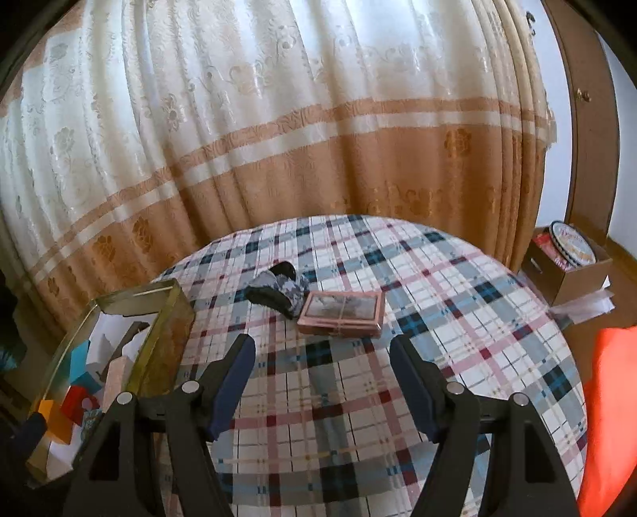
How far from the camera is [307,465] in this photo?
0.396 feet

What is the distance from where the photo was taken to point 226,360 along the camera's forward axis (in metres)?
0.088

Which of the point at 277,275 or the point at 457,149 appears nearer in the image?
the point at 277,275

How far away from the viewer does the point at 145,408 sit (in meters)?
0.060

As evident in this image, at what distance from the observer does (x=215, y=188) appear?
427 mm

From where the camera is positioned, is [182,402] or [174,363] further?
[174,363]

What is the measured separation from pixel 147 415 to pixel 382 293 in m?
0.196

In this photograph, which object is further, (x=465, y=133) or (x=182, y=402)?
(x=465, y=133)

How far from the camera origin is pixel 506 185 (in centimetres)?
44.2

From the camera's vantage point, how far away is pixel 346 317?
20.1cm

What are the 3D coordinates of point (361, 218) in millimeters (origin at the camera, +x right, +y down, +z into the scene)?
(61, -84, 362)

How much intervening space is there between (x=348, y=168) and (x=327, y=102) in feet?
0.468

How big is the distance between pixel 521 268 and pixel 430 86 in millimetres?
686

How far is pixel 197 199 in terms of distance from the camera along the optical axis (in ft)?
1.436

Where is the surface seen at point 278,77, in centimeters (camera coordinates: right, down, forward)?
(-7.3, -33.4, 31.1)

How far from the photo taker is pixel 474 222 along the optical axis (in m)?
0.555

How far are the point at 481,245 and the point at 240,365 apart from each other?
2.210 ft

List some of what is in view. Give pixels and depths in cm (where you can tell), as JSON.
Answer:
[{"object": "flat pink box", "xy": [342, 310], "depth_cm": 20.7}, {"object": "round plaid table", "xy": [457, 318], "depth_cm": 18.1}, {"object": "curtain", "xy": [278, 139], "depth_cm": 38.4}, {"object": "round tin", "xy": [571, 259]}, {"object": "dark patterned pouch", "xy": [278, 290], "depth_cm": 22.9}, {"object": "orange cushion", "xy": [609, 417]}]
